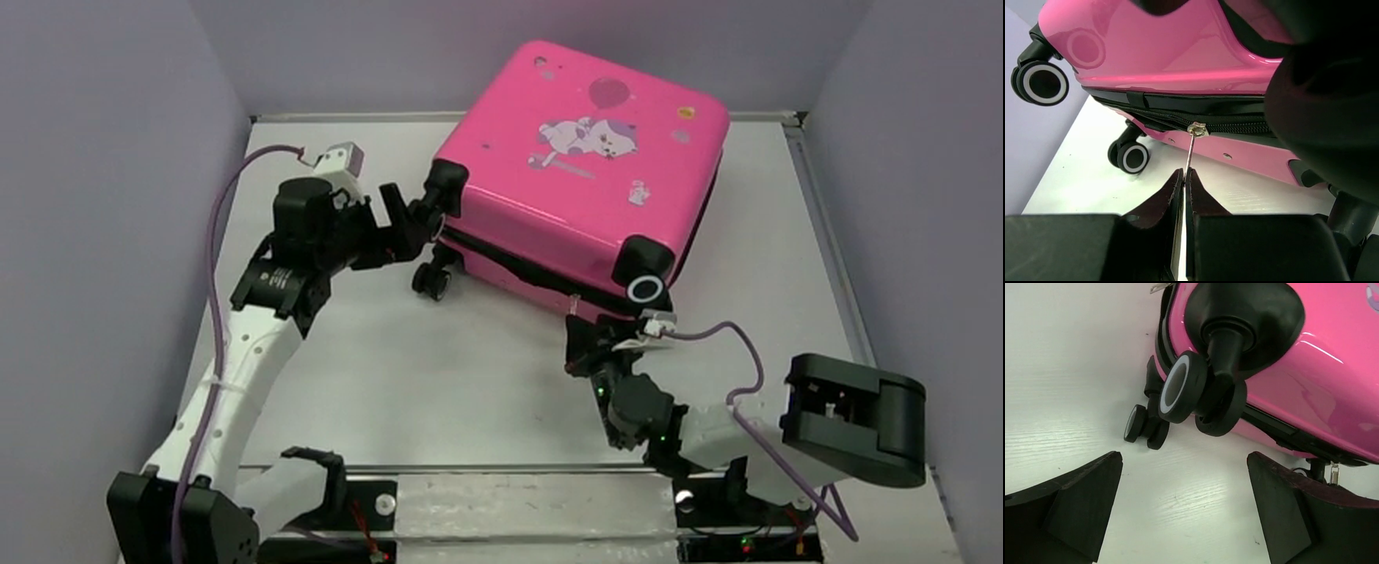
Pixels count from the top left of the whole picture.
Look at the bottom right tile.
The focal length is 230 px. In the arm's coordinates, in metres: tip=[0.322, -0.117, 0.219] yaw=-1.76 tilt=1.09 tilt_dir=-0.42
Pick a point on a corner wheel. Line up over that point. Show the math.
Corner wheel: at (1180, 388)
Spot straight below the gripper: (1133, 458)
Gap right in the image: about 0.000 m
Gap up in the image: about 0.045 m
Image right, in the arm's axes = (cos(yaw), sin(yaw)) = (cos(-1.76), sin(-1.76)) = (-0.188, -0.982)
Image up, in the arm's axes = (-sin(yaw), cos(yaw)) = (0.982, -0.188)
Move = gap right * image right + gap up * image up = 0.000 * (-0.188, -0.982) + 0.045 * (0.982, -0.188) = (0.044, -0.008) m
New position = tip + move = (0.322, -0.117) + (0.044, -0.008) = (0.366, -0.125) m
Distance to move = sqrt(0.044^2 + (-0.008)^2) = 0.045 m
Lined up before moving (within 0.02 m)? 0.045 >= 0.02, so no
